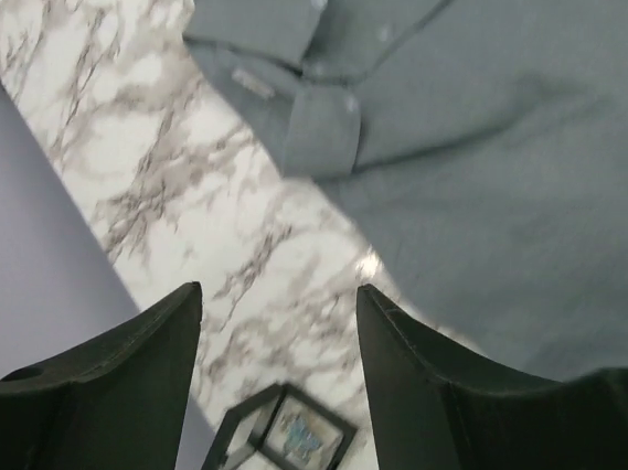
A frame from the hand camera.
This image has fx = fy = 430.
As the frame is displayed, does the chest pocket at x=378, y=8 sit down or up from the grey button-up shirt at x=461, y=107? Up
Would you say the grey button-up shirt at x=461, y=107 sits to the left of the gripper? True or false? False
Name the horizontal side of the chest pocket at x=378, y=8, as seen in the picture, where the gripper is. Left
